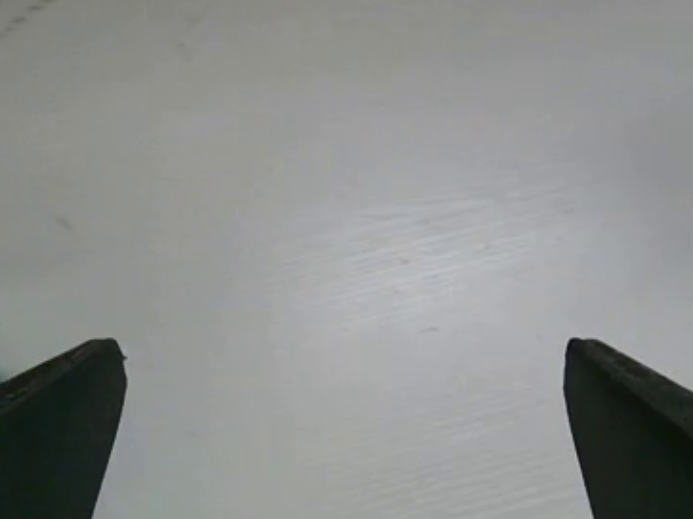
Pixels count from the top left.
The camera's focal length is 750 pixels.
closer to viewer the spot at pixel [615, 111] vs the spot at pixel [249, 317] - the spot at pixel [249, 317]
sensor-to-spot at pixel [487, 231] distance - 47 cm
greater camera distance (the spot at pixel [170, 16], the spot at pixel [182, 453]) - the spot at pixel [170, 16]
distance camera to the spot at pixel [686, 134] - 52 cm
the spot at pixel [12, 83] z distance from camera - 45 cm
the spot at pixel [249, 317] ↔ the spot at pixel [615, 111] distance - 29 cm
